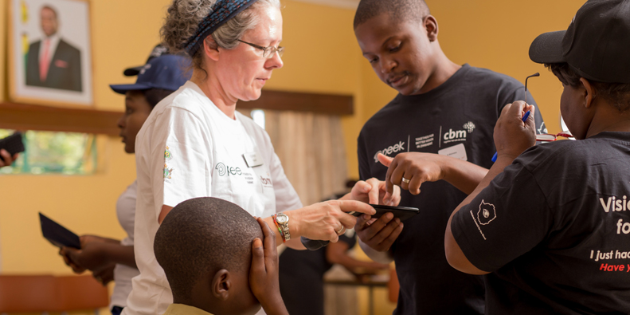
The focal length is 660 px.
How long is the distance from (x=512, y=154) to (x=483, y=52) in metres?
5.51

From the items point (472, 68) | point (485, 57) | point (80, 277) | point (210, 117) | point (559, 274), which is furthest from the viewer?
point (485, 57)

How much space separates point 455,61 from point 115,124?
11.1ft

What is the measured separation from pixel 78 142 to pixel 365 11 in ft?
14.2

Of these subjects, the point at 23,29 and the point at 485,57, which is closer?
the point at 23,29

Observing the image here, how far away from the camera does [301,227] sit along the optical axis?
171 cm

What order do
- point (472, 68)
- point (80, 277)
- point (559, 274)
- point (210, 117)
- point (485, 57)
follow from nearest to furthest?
point (559, 274) < point (210, 117) < point (472, 68) < point (80, 277) < point (485, 57)

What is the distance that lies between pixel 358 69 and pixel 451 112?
19.0ft

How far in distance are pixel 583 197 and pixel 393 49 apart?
1.03 m

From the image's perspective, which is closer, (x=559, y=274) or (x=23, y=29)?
(x=559, y=274)

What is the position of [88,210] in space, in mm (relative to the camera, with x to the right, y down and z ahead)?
(-1946, 458, 5784)

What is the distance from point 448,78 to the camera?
2.09m

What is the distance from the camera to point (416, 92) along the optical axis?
214 cm

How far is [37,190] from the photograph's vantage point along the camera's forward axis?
5553 millimetres

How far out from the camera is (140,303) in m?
1.76

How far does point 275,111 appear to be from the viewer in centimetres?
686

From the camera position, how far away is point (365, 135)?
7.42 ft

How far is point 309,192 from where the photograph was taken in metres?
7.02

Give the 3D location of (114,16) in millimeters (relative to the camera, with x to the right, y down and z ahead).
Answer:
(-1811, -1275, 6012)

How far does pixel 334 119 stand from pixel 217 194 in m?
5.71

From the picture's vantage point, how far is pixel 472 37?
22.2 ft

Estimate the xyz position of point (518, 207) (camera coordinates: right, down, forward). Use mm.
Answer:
(387, 96, 1240)

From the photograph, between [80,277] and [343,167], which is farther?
[343,167]
